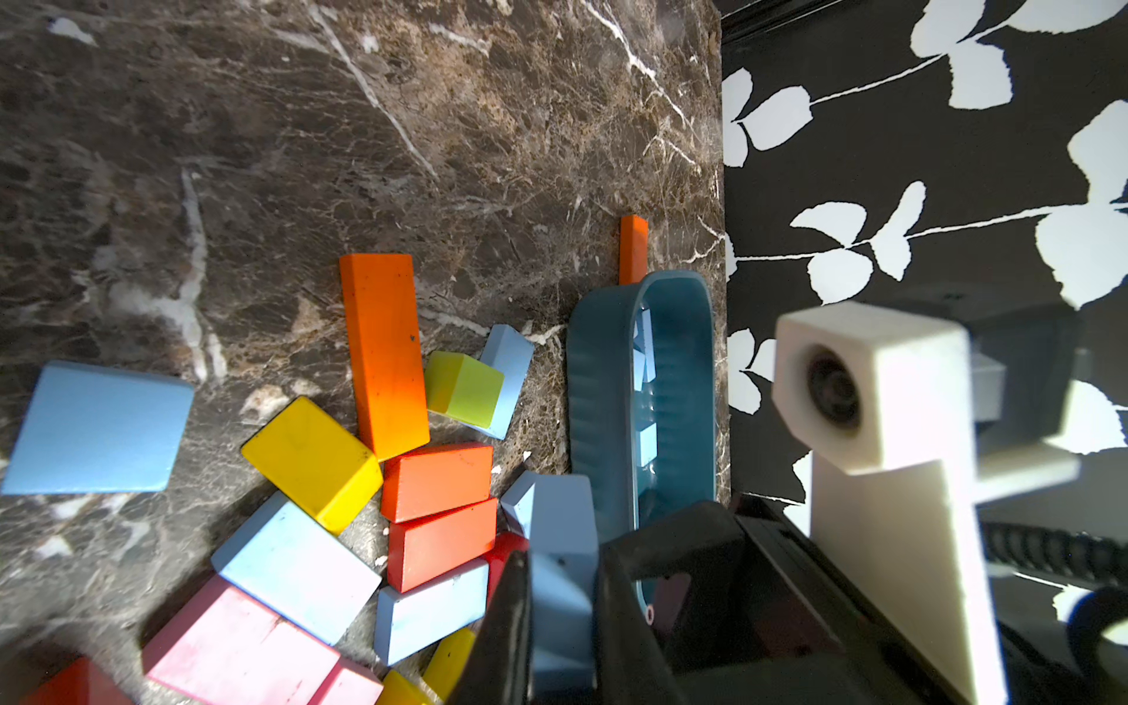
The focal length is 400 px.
Measured end to end, the orange bar at (378, 277) is approximately 8.7 cm.
The estimated width of the orange bar at (378, 277) is 3.0 cm.
Along the camera's viewing axis, the orange bar at (378, 277) is 17.8 cm out.
Along the camera's viewing axis, the light-blue cube at (103, 422) is 10.7 cm out.
